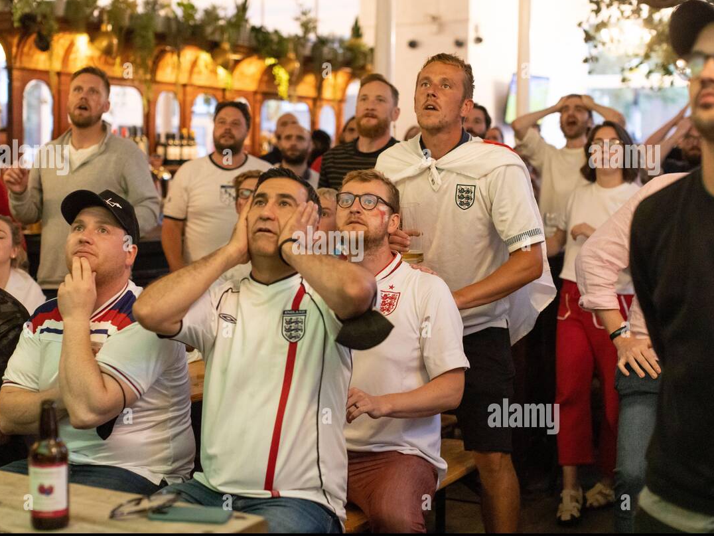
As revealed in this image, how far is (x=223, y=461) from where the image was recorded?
2.57 metres

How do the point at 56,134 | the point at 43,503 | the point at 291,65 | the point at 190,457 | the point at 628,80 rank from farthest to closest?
1. the point at 291,65
2. the point at 56,134
3. the point at 628,80
4. the point at 190,457
5. the point at 43,503

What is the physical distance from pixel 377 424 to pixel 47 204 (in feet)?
8.15

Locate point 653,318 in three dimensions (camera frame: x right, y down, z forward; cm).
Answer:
(53, 9, 180)

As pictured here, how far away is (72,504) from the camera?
6.80ft

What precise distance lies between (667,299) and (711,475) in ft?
0.98

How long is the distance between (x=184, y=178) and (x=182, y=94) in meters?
5.85

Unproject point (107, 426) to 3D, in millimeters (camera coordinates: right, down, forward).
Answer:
(-695, 439, 2781)

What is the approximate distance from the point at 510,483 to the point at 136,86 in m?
8.10

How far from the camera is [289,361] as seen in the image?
2.57m

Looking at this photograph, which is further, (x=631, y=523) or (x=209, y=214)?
(x=209, y=214)

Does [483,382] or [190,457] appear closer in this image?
[190,457]

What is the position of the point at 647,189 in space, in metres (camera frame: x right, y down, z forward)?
(0.77, -0.21, 2.68)

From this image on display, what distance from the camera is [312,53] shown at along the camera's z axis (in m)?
11.9

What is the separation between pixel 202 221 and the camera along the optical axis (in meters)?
5.34

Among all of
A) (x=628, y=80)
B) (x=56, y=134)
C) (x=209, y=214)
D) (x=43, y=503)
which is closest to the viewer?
(x=43, y=503)

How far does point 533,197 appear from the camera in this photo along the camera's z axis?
3.51 metres

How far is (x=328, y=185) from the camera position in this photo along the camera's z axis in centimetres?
500

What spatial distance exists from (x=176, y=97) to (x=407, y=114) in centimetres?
391

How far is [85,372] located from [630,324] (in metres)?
1.62

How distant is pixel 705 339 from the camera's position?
5.39 feet

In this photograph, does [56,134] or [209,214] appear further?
[56,134]

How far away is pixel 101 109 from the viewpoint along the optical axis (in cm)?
489
